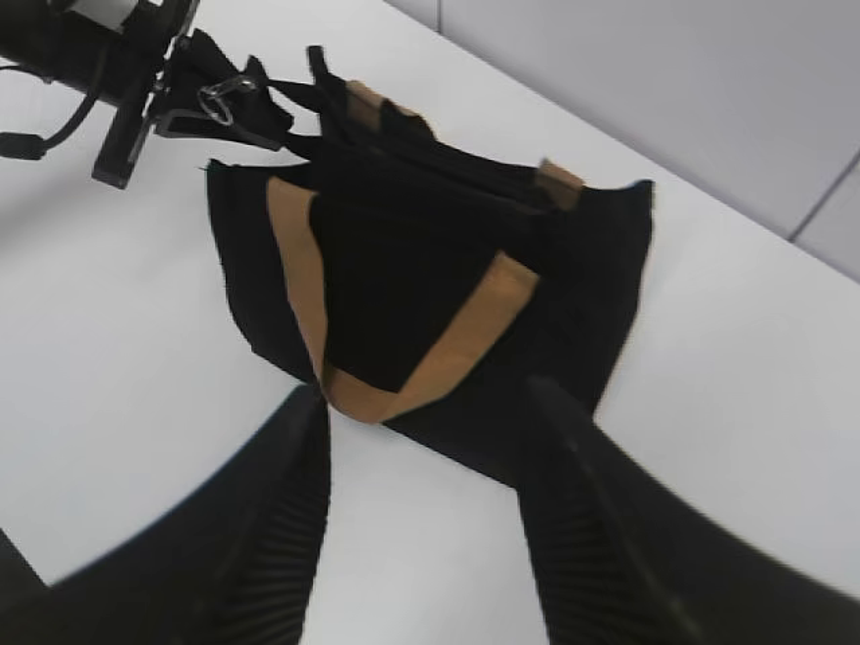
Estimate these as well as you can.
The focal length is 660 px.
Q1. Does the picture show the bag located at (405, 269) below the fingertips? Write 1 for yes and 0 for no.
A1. 0

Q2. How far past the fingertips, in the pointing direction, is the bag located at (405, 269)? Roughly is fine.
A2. approx. 23cm

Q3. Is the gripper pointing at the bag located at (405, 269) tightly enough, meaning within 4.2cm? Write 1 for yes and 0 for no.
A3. 0

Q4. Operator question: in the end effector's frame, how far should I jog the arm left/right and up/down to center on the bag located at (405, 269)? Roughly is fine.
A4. left by 1cm, down by 6cm

